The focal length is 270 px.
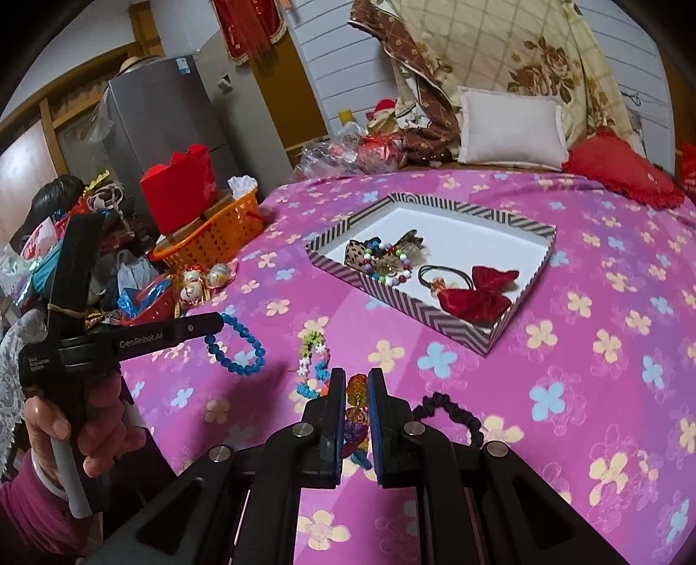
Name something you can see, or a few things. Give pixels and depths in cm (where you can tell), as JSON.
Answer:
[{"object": "orange bead bracelet", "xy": [358, 391]}, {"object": "black scrunchie", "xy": [453, 413], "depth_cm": 19.7}]

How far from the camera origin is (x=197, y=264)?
0.53m

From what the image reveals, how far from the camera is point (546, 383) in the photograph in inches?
7.34

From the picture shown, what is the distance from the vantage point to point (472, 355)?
0.24m

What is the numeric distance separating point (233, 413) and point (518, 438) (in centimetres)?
28.8

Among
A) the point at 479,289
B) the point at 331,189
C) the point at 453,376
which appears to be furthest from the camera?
the point at 331,189

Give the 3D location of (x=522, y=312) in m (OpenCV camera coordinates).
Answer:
(0.188, 0.004, 0.250)

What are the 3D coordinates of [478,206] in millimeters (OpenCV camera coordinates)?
(203, -163, 368)

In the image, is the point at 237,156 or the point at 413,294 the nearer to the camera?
the point at 413,294

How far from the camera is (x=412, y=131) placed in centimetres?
81.3

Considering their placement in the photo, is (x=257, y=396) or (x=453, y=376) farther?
(x=257, y=396)

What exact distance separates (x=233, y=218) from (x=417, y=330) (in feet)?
1.77

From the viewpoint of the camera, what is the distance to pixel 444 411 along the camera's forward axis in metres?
0.20

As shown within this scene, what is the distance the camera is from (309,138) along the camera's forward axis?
124.2 centimetres

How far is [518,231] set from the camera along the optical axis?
0.33 m

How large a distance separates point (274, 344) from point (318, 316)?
0.223ft

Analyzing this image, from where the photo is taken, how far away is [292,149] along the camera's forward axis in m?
1.34

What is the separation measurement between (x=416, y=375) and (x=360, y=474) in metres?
0.10
